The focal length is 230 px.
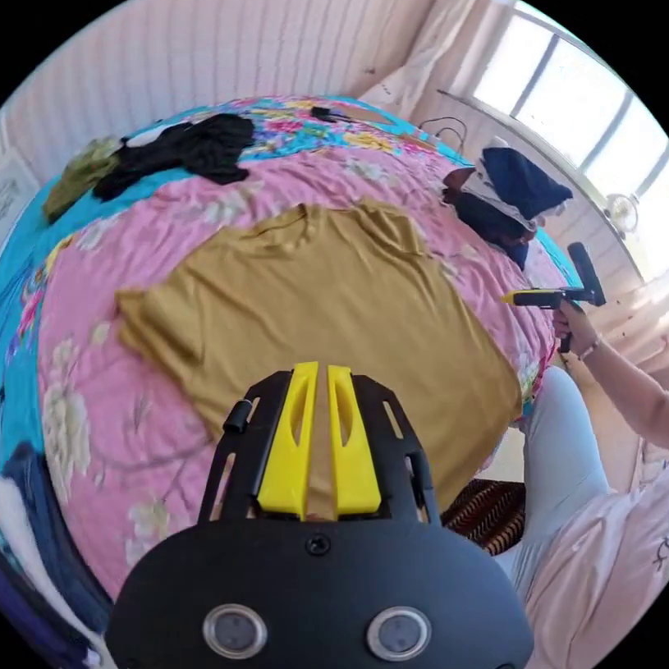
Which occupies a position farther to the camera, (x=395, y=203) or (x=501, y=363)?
(x=395, y=203)

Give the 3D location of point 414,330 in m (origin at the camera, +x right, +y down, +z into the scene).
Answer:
(0.147, -0.010, 0.410)

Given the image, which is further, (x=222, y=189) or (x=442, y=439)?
(x=222, y=189)

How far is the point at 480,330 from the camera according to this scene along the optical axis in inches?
17.44

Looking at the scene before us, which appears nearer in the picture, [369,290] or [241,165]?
[369,290]

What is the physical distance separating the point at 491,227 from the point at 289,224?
0.61 m

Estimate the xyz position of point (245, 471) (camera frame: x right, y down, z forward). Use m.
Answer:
(-0.028, 0.043, 0.062)

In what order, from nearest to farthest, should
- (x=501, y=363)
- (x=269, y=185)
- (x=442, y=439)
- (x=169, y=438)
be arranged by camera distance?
(x=169, y=438) < (x=442, y=439) < (x=501, y=363) < (x=269, y=185)

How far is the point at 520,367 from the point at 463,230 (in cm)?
42.9

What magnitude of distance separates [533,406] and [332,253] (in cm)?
66.9

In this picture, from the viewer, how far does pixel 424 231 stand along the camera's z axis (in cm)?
56.8

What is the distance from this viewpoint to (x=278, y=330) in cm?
35.9

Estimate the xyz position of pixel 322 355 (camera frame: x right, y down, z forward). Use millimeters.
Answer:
(-19, 31, 354)

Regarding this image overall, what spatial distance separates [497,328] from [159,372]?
26.44 inches

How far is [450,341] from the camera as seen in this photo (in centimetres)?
41.5

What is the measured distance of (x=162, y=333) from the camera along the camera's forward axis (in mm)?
298

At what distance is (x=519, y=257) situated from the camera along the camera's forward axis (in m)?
0.61

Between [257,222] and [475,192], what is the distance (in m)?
0.67

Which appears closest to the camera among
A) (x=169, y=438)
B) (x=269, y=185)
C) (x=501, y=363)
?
(x=169, y=438)

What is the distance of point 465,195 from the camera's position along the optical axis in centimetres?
62.1

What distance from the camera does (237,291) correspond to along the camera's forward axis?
37.7 cm

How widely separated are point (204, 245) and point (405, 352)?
428 millimetres

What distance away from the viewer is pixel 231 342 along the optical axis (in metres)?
0.33
